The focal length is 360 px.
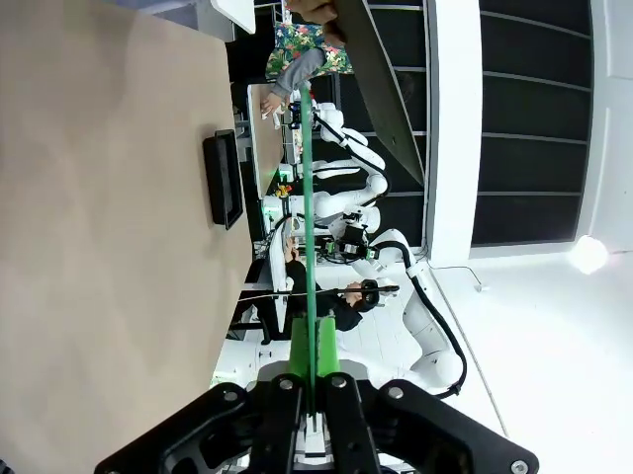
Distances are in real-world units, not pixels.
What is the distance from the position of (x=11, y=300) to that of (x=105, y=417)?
155 millimetres

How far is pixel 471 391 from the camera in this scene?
2831 millimetres

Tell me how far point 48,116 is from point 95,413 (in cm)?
26.0

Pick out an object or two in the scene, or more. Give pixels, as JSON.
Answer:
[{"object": "PCB", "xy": [308, 226]}]

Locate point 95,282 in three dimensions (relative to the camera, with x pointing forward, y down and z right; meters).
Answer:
(0.289, 0.038, -0.205)

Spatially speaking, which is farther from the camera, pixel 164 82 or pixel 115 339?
pixel 164 82

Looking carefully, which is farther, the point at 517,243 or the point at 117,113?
the point at 517,243

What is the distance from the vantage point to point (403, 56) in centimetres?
403.5

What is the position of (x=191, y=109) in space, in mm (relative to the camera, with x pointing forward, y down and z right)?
(549, -225, -209)

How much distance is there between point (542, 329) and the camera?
3.434m

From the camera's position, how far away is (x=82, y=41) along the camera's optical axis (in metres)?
0.245

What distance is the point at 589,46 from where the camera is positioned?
3.526 m

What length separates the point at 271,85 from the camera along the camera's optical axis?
2022mm

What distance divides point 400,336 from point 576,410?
2.023m

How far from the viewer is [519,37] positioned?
11.833 feet

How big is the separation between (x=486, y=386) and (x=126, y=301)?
3311 mm

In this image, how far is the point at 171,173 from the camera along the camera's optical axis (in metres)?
0.476

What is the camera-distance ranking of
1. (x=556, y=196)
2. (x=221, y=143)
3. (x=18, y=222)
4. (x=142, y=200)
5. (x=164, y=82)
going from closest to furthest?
(x=18, y=222)
(x=142, y=200)
(x=164, y=82)
(x=221, y=143)
(x=556, y=196)
